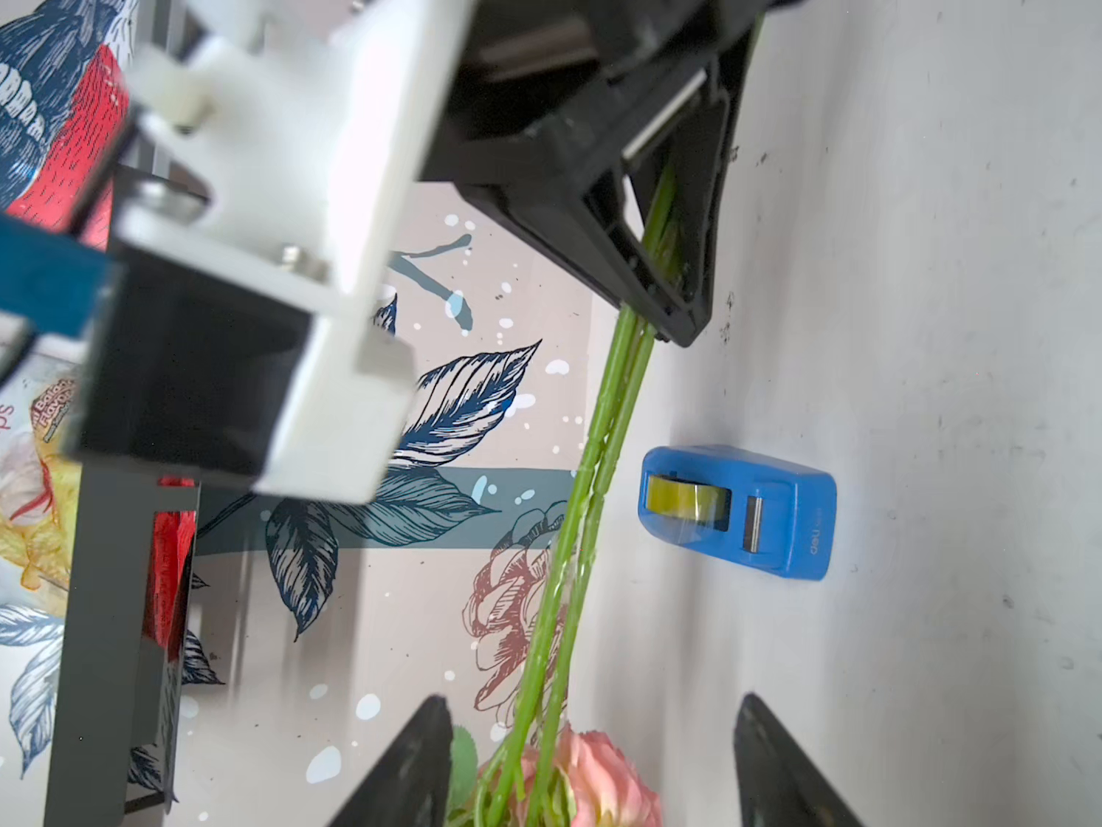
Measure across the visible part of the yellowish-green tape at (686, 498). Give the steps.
True span ~ 4.5 cm
Edges: (647, 493), (727, 509)
Apparent span = sqrt((727 - 647)**2 + (509 - 493)**2) = 82 px
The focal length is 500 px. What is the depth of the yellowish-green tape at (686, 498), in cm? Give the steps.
Distance = focal length * true span / apparent span = 500 * 4.5 / 82 = 27.4 cm
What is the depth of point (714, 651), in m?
0.325
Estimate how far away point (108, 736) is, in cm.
30.6
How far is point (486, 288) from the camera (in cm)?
57.1
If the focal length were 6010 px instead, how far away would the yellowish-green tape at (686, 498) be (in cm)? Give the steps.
Distance = focal length * true span / apparent span = 6010 * 4.5 / 82 = 329.8 cm
